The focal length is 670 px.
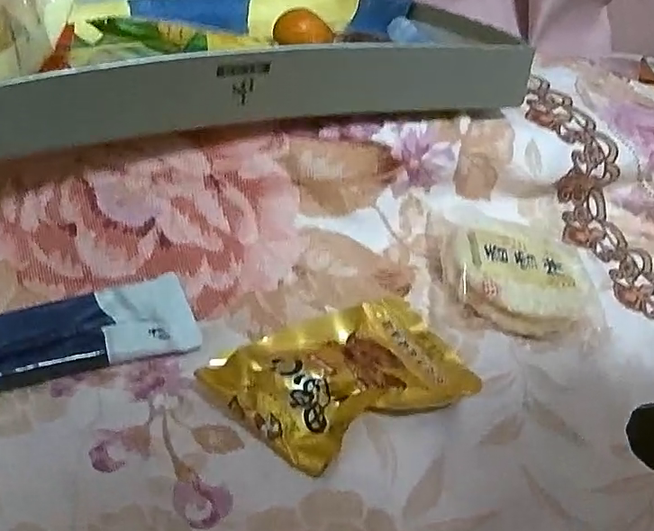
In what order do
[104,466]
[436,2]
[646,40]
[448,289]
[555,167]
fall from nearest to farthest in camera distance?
[104,466]
[448,289]
[555,167]
[436,2]
[646,40]

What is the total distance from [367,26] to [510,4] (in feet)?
1.10

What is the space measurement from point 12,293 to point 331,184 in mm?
161

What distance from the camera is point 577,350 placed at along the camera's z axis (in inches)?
12.04

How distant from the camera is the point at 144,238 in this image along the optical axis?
0.31m

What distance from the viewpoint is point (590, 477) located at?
241 mm

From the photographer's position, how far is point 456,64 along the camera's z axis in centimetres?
33.1

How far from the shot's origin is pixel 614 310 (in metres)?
0.34

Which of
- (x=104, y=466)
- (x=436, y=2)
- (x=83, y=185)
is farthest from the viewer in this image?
(x=436, y=2)

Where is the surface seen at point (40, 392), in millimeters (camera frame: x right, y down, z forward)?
(-114, 47, 247)

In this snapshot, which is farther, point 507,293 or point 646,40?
point 646,40

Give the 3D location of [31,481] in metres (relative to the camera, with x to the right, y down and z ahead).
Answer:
(-0.105, 0.072, 0.211)

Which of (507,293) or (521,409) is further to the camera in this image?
(507,293)

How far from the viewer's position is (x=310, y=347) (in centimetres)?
27.2

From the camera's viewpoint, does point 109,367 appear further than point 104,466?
Yes

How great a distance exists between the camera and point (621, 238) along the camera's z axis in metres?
0.40

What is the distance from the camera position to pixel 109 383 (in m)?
0.25

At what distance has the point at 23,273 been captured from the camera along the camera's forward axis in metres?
0.29

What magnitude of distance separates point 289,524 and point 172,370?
8.4 cm

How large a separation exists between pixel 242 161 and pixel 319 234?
0.174 ft

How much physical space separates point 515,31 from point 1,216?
2.074 ft

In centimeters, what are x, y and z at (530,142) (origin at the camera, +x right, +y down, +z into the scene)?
(11.4, -7.3, 37.0)

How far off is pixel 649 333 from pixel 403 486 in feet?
0.58
